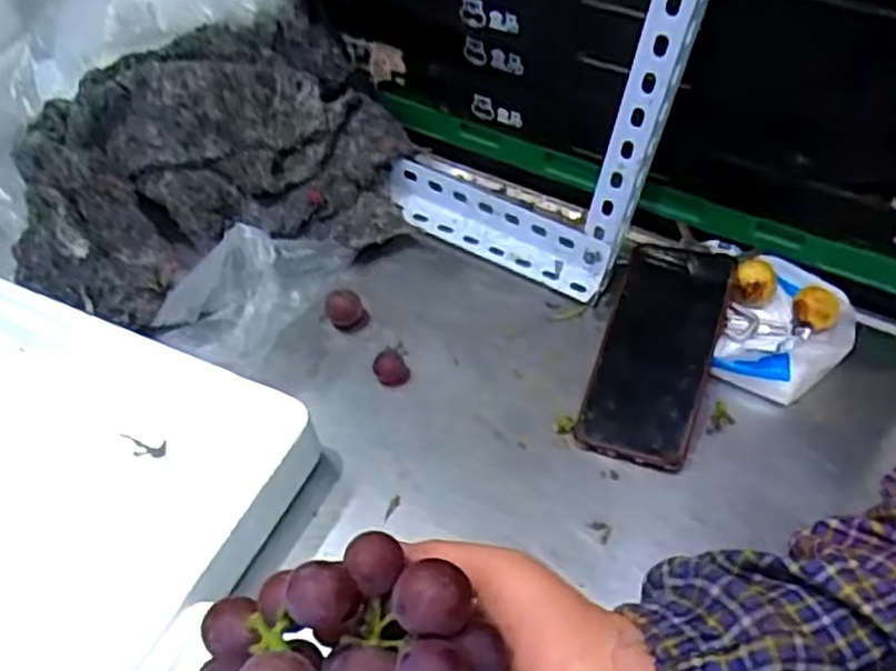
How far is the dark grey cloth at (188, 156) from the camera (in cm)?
65.0
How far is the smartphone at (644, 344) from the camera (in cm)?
58.8
